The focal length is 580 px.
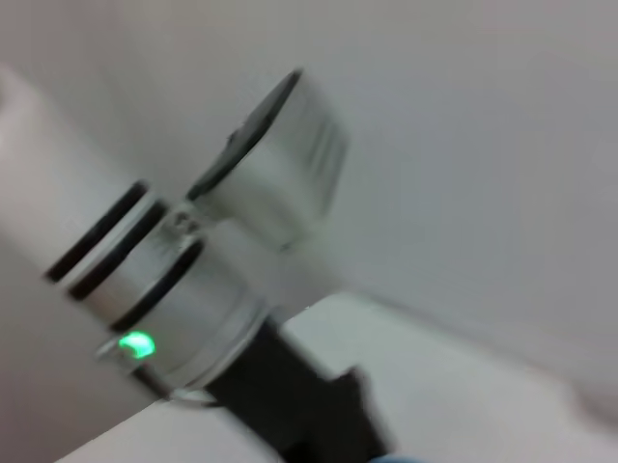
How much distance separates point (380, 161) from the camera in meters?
0.560

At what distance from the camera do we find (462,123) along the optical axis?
1.495 ft

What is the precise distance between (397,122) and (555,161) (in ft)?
0.477

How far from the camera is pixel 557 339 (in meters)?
0.510

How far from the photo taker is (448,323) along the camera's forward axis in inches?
24.36

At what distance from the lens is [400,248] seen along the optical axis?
2.038 feet

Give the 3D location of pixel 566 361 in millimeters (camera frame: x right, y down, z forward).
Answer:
(219, 112, 515)

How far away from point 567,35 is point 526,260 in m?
0.198

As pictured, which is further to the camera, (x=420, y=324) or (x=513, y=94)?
(x=420, y=324)

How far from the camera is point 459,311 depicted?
0.601m

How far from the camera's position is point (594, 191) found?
401 millimetres

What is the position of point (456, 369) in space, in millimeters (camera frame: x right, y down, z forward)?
(135, 132, 566)

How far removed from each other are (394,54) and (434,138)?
0.248 feet

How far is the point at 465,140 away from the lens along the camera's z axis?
1.517 feet

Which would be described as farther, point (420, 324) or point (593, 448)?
point (420, 324)

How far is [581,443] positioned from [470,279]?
16.9cm

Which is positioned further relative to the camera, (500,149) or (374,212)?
(374,212)

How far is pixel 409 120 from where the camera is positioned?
496 millimetres

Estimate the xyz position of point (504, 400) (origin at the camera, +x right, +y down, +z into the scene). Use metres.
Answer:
(0.164, 0.146, 0.511)

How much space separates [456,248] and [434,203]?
5.0cm

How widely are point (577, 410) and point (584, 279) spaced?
0.111 meters
